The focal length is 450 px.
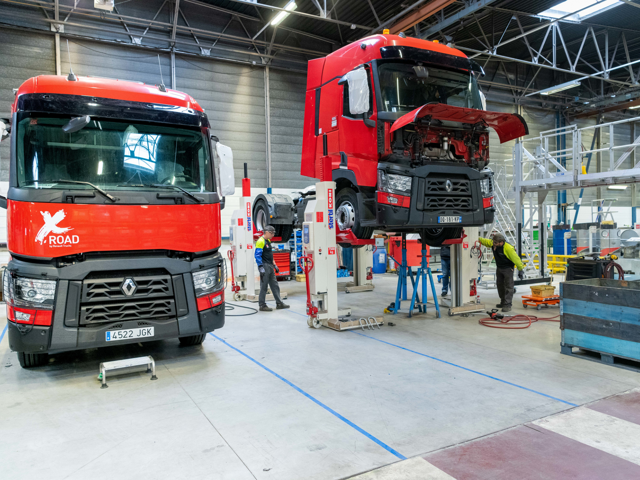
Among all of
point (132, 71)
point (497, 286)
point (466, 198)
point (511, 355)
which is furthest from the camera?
point (132, 71)

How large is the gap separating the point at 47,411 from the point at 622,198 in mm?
29333

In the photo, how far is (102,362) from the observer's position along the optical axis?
17.6 feet

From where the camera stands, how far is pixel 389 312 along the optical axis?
871cm

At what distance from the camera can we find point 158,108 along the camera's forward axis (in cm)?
515

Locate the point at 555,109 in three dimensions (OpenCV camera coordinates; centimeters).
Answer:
(1226, -678, 2331)

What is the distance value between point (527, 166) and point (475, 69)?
60.8 ft

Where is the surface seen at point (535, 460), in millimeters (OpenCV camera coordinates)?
(1498, 1534, 3111)

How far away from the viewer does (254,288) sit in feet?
33.6

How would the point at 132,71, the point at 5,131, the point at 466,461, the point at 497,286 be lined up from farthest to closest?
the point at 132,71, the point at 497,286, the point at 5,131, the point at 466,461

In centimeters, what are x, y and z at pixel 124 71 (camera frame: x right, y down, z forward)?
(-634, -547, 1452)

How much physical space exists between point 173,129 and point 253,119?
1169 centimetres

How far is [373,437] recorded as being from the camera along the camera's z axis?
3.47 m

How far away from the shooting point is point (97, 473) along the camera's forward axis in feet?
9.80

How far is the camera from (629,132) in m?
26.1

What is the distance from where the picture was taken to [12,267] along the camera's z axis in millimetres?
4457

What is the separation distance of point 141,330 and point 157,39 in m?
13.1

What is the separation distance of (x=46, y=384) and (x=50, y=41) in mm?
12643

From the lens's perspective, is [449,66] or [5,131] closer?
[5,131]

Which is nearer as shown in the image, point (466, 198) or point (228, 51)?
point (466, 198)

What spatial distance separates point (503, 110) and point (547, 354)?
18509mm

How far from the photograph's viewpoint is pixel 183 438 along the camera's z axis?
137 inches

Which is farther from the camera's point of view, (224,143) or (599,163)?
(599,163)
